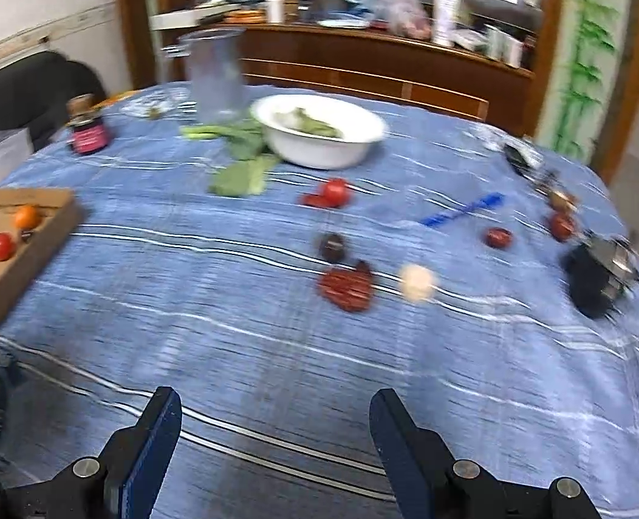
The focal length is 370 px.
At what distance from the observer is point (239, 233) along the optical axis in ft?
1.083

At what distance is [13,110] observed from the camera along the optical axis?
877 mm

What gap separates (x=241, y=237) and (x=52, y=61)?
4.333ft

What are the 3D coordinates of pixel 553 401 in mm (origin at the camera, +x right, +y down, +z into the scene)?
(174, 96, 217)

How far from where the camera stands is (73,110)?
41.9cm

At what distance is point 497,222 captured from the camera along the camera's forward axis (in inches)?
14.60

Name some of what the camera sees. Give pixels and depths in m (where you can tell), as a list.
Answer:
- white bowl [318,129]
- clear jug [213,71]
- tomato [333,192]: 0.357 m
- dark round fruit [331,246]: 0.301 m
- dark jar [88,129]: 0.443 m

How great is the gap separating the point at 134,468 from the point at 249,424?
148 millimetres

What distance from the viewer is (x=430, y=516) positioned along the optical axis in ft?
0.201

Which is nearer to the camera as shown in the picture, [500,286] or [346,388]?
[346,388]

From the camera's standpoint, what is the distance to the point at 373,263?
311 millimetres

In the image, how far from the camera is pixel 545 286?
29.9cm

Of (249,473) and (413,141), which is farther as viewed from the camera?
(413,141)

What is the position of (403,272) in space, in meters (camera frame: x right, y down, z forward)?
(0.066, 0.010, 0.285)

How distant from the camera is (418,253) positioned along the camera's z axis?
322mm

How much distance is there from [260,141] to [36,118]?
1.113m

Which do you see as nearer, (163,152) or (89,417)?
(89,417)
